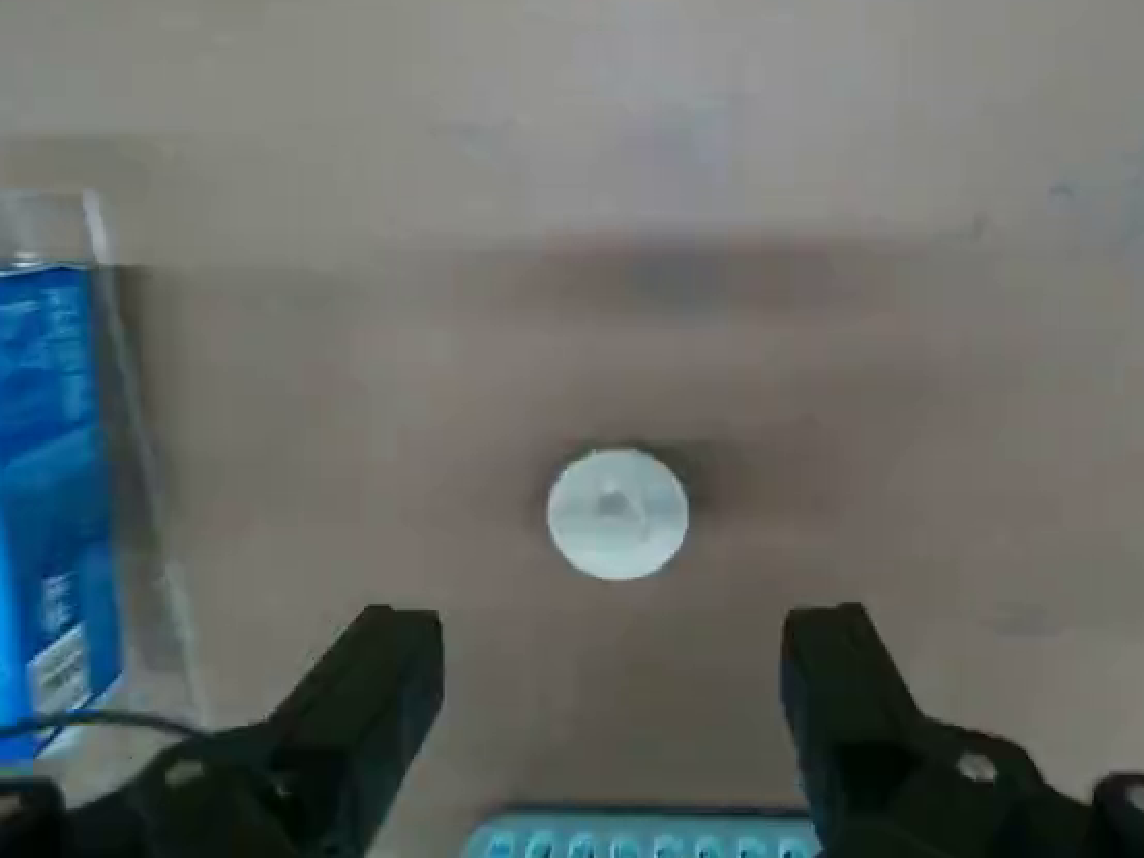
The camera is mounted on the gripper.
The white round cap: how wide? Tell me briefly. About 2.3 inches across.
